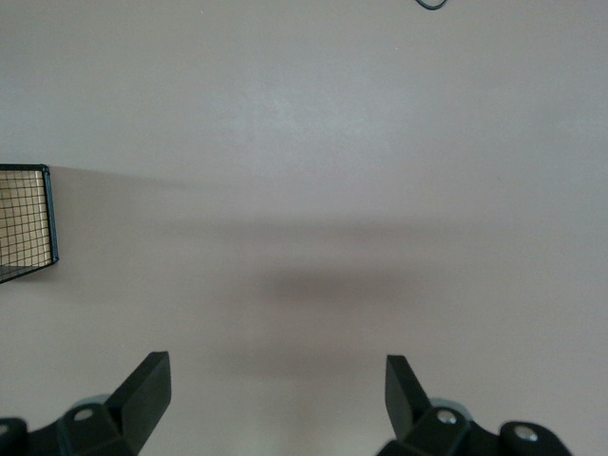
please estimate depth for the spot at column 395, row 131
[m] 0.540
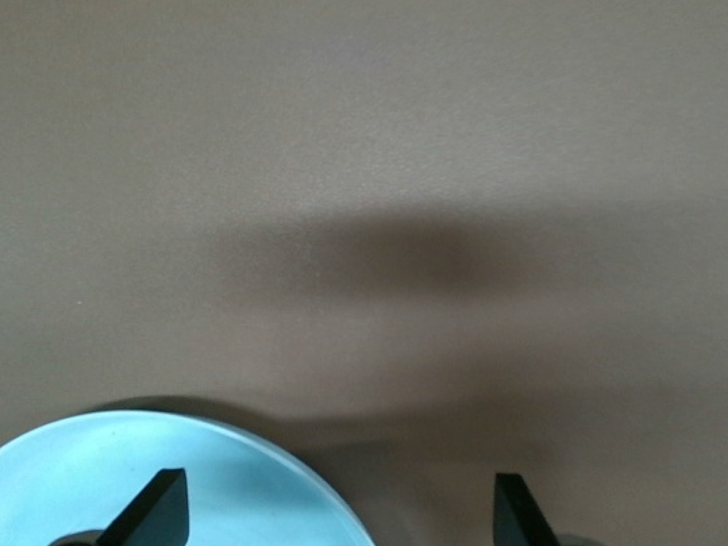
please estimate depth for the spot at column 138, row 195
[m] 0.184
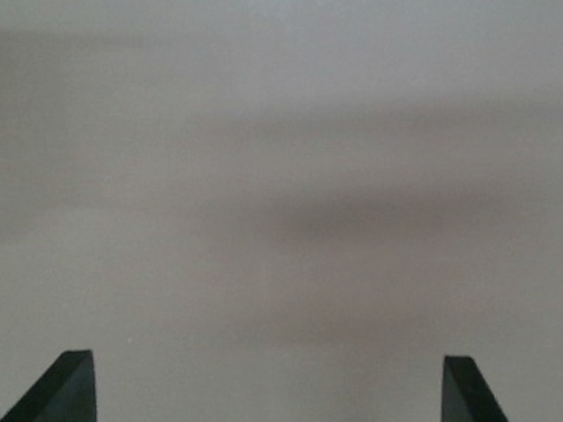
please estimate depth for the spot at column 494, row 223
[m] 0.566
